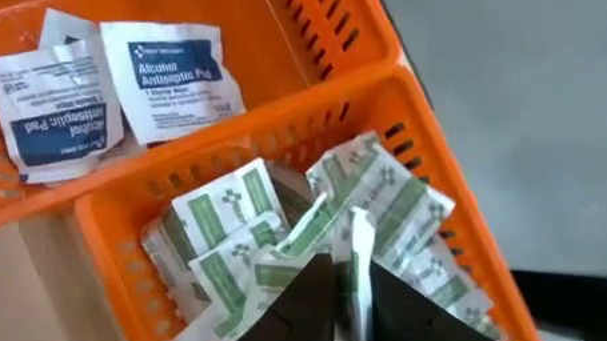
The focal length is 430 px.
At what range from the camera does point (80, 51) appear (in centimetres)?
16.3

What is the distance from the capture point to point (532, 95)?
3.966 ft

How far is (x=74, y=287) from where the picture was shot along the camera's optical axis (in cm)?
16.8

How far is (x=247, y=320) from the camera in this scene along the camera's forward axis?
128 mm

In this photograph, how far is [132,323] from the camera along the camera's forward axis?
0.384 ft

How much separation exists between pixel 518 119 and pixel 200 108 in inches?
46.92

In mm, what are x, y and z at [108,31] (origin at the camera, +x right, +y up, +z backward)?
(-71, 51, -160)

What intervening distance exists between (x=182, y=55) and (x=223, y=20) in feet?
0.094

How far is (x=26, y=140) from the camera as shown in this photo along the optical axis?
16.1 centimetres

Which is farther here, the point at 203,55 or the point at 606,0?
the point at 606,0

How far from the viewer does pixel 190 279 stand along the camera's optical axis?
132mm

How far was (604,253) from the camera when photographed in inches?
45.45

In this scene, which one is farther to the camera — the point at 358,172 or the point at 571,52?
the point at 571,52

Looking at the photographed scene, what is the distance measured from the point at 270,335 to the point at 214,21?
0.160 metres

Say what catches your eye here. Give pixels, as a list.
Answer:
- white-and-green strip [360,244]

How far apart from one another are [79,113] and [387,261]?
0.125m

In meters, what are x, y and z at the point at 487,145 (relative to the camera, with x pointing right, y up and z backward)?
(0.485, 0.064, -1.151)

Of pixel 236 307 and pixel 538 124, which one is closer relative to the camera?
pixel 236 307
